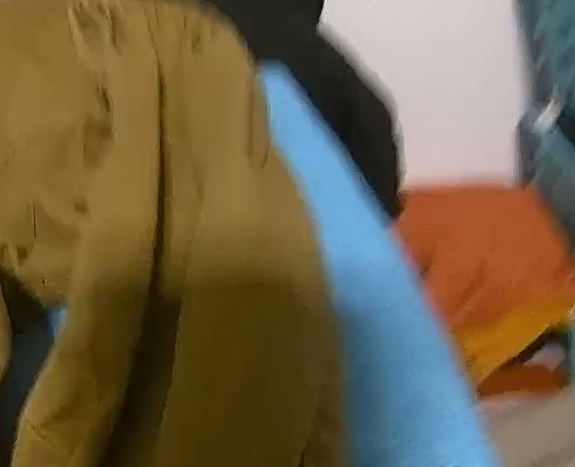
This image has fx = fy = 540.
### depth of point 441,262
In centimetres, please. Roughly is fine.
approximately 54 cm

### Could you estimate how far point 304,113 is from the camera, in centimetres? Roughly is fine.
approximately 20 cm

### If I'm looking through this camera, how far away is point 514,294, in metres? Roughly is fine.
approximately 0.53 m

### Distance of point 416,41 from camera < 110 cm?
yes

